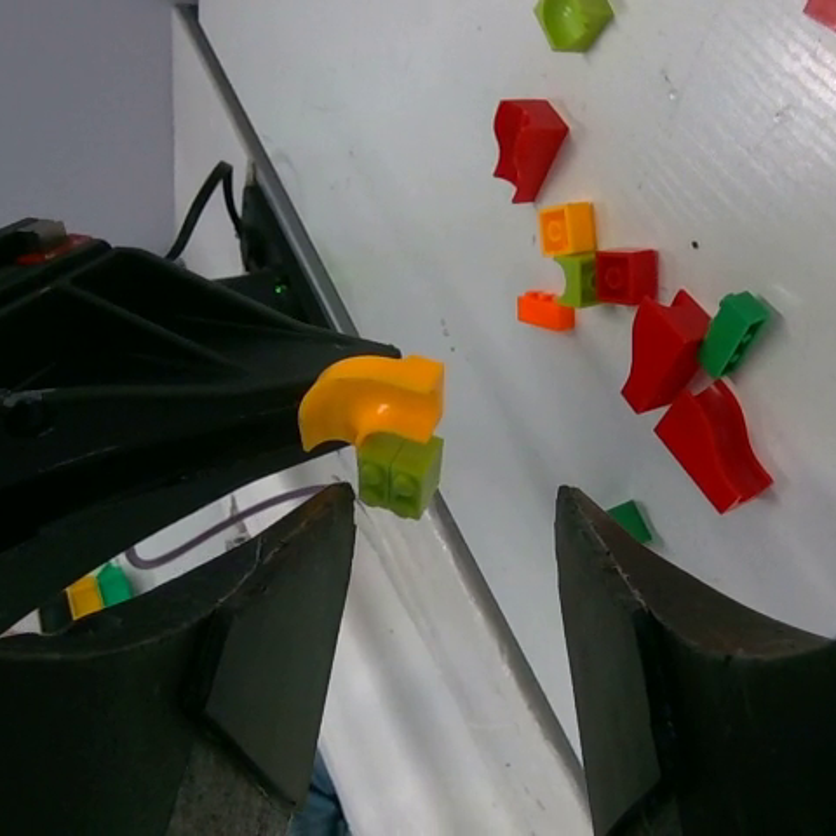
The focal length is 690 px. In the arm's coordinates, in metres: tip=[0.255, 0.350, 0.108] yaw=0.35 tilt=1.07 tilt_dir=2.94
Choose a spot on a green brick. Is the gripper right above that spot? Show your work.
Green brick: at (739, 321)
Where the gripper would land: (704, 419)
Offset right in the image ≈ 0.004 m
Offset up in the image ≈ 0.028 m
Image right, in the arm's axes = (cos(yaw), sin(yaw)) = (cos(0.35), sin(0.35)) = (0.939, 0.343)
Image up, in the arm's axes = (-sin(yaw), cos(yaw)) = (-0.343, 0.939)
Move = offset right * image right + offset up * image up = 0.004 * (0.939, 0.343) + 0.028 * (-0.343, 0.939) = (-0.006, 0.028) m
Target = tip + move = (0.255, 0.350) + (-0.006, 0.028) = (0.249, 0.378) m
Distance to move = sqrt((-0.006)^2 + 0.028^2) = 0.029 m
Lined up (within 0.02 m)? 0.029 >= 0.02, so no
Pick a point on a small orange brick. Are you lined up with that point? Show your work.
Small orange brick: at (539, 309)
Where the gripper would land: (704, 419)
Offset right in the image ≈ -0.083 m
Offset up in the image ≈ 0.013 m
Image right, in the arm's axes = (cos(yaw), sin(yaw)) = (cos(0.35), sin(0.35)) = (0.939, 0.343)
Image up, in the arm's axes = (-sin(yaw), cos(yaw)) = (-0.343, 0.939)
Move = offset right * image right + offset up * image up = -0.083 * (0.939, 0.343) + 0.013 * (-0.343, 0.939) = (-0.082, -0.016) m
Target = tip + move = (0.255, 0.350) + (-0.082, -0.016) = (0.173, 0.334) m
Distance to move = sqrt((-0.082)^2 + (-0.016)^2) = 0.084 m
Lined up (within 0.02 m)? 0.084 >= 0.02, so no
